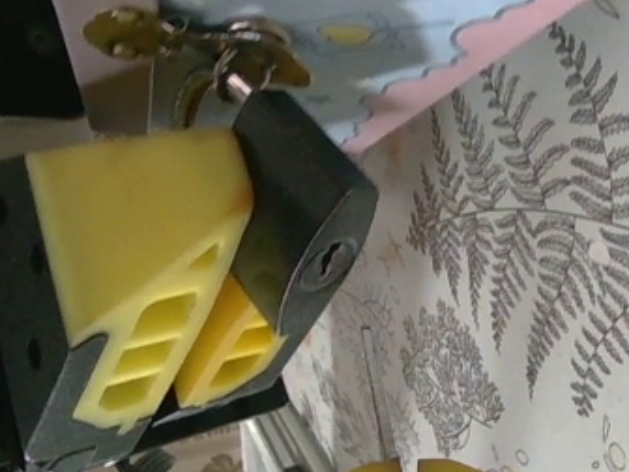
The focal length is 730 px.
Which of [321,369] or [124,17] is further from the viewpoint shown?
[321,369]

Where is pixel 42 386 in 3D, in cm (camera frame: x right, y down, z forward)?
(-4.6, 2.6, 13.2)

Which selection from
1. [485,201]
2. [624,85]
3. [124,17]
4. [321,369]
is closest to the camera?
[124,17]

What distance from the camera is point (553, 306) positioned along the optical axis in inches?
7.00

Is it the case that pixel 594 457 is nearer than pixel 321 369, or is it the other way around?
pixel 594 457

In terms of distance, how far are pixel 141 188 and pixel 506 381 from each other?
12.7cm

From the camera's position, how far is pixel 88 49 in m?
0.13

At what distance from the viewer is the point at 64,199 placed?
0.12 meters

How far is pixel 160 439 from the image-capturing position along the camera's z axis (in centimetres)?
17.5

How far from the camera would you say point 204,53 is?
12.6cm

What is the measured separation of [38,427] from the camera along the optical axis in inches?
5.33

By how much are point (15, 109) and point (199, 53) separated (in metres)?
0.08

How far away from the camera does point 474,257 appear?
0.21 metres

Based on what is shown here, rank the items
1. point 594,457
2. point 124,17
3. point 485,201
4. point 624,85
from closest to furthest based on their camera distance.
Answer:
point 124,17
point 624,85
point 594,457
point 485,201

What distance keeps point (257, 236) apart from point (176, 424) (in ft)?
0.24

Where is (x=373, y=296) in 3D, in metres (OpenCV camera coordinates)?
(0.025, 0.025, 0.304)

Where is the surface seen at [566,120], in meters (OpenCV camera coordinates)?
(0.058, -0.026, 0.162)

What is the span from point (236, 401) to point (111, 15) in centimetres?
10.2

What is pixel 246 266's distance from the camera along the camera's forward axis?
0.13m

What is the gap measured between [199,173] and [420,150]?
0.13 meters

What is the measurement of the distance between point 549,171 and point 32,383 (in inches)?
4.67

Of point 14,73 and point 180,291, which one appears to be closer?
point 180,291

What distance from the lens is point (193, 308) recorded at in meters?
0.13
